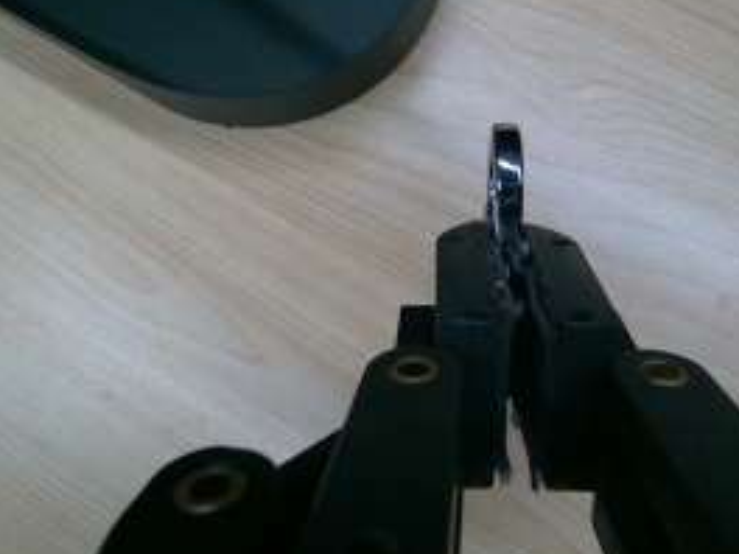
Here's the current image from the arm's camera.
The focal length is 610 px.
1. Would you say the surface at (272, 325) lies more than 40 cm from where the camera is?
no
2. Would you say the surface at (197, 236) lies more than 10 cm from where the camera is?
yes
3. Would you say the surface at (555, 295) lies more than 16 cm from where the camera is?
no
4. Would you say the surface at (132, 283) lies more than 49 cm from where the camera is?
no
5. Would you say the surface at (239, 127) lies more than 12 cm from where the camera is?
yes
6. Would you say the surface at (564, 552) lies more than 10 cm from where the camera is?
yes
